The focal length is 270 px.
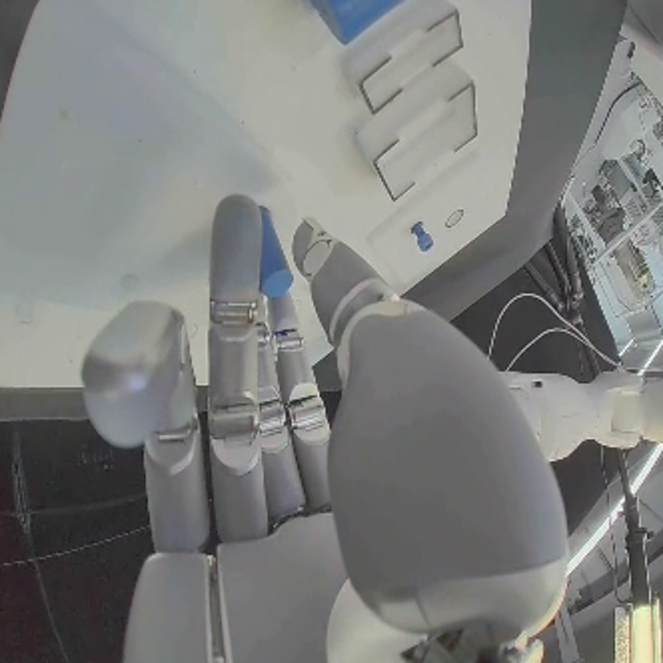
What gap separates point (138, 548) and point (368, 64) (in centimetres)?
81.8

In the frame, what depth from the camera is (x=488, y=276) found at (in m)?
0.53

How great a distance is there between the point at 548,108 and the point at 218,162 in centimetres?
27.6

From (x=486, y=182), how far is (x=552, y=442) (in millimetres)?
284

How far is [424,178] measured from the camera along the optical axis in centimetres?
18.5

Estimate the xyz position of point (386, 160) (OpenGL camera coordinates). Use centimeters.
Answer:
(2.9, 7.6, -13.7)

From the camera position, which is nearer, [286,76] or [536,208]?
[286,76]

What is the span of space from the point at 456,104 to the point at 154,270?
191 millimetres

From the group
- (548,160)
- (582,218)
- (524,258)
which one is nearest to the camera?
(548,160)

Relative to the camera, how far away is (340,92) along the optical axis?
4.50 inches

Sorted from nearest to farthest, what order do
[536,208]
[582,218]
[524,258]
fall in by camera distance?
[536,208]
[524,258]
[582,218]

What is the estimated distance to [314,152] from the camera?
137 millimetres

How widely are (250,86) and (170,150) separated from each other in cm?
4.1

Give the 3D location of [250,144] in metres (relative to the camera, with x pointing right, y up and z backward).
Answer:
(-0.040, 0.073, -0.118)

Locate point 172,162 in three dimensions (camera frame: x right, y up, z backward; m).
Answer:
(-0.074, 0.063, -0.105)

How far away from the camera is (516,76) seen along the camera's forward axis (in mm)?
130

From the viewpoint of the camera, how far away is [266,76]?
9.5 cm

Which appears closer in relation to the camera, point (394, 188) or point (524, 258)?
point (394, 188)

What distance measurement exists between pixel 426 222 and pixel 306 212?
4.87 inches

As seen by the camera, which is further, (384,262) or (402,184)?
(384,262)

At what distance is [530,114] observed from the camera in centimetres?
16.7

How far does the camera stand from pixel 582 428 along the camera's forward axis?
0.28 m

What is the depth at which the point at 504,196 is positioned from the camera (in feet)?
0.87
